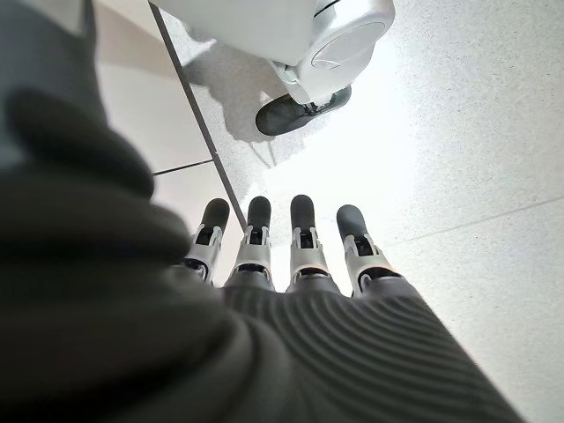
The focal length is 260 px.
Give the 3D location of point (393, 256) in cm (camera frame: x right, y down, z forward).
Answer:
(27.1, 8.9, 52.7)

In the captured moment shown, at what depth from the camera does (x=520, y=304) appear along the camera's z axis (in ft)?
1.67

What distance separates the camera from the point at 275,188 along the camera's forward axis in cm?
53.8

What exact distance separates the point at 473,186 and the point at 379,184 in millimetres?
162

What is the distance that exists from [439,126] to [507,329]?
0.43m

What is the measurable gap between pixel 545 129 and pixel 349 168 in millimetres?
333

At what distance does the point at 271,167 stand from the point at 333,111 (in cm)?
15.4

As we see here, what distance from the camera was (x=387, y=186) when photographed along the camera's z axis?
0.49m

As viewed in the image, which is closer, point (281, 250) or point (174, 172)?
point (174, 172)

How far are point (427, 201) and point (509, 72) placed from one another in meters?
0.25

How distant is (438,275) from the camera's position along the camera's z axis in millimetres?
520

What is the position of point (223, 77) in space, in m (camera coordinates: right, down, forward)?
(-0.069, -0.263, 0.513)

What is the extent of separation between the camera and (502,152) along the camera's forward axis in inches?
17.83

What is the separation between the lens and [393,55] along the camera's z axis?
1.453ft

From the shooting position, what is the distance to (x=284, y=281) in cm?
58.6

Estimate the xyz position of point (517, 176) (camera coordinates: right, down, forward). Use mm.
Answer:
(461, -64, 460)

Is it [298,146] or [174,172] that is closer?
[174,172]

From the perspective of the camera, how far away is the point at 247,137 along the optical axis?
52.9 cm

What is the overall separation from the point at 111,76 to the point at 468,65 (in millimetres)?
539

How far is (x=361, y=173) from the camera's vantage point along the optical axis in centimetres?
49.6
